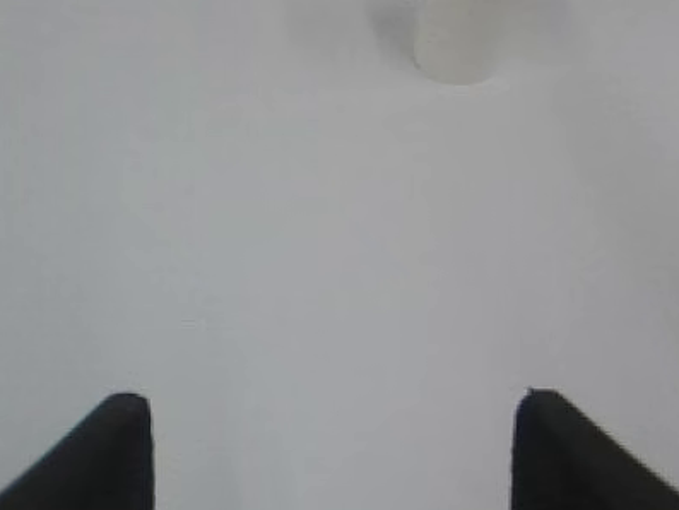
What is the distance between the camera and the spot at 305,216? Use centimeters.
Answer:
44.1
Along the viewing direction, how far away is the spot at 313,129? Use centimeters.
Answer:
47.9
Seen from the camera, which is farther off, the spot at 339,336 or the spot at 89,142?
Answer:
spot at 89,142
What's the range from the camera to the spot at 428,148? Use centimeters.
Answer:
47.7
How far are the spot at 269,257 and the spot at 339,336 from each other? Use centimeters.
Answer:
5.7
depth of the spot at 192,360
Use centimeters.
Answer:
38.6
